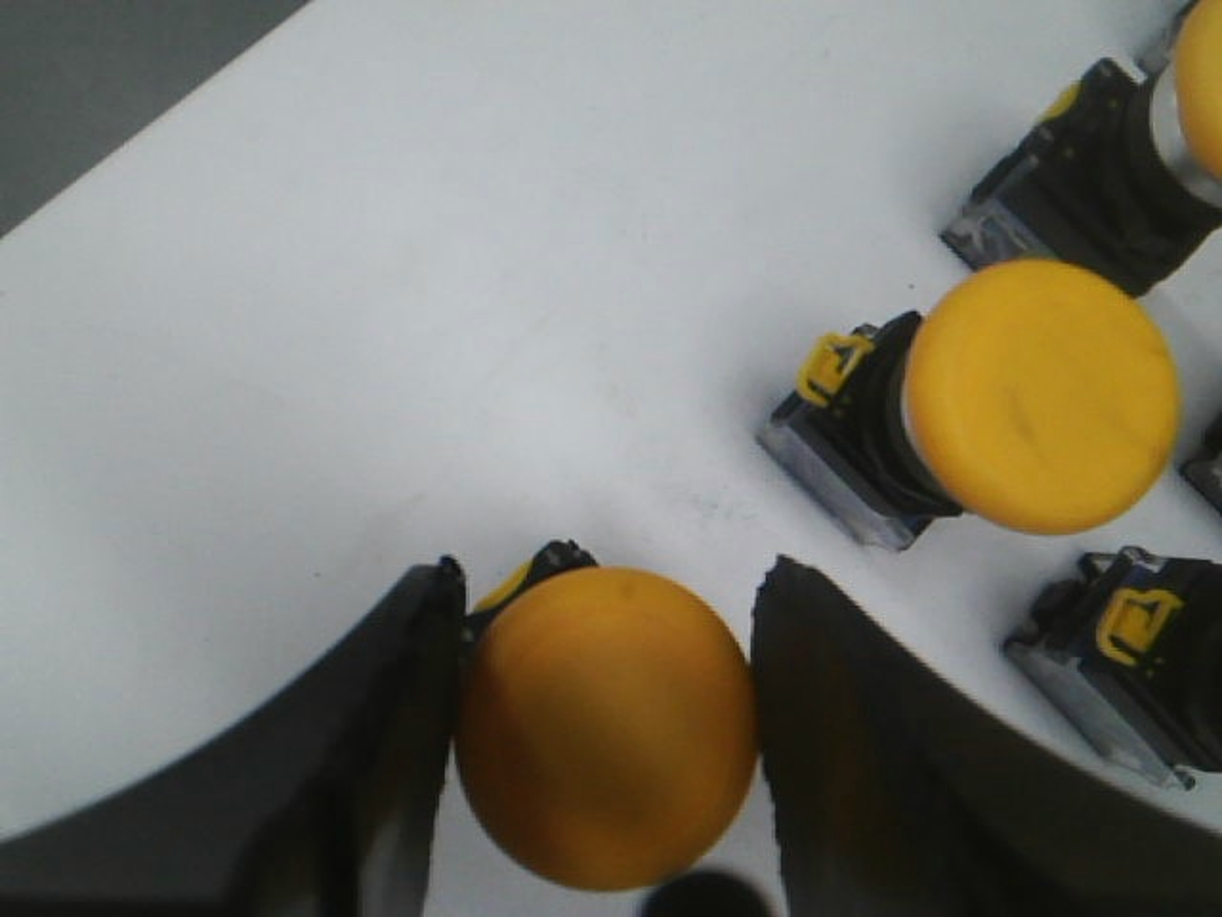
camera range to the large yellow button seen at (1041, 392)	13 cm
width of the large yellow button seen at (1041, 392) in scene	4 cm
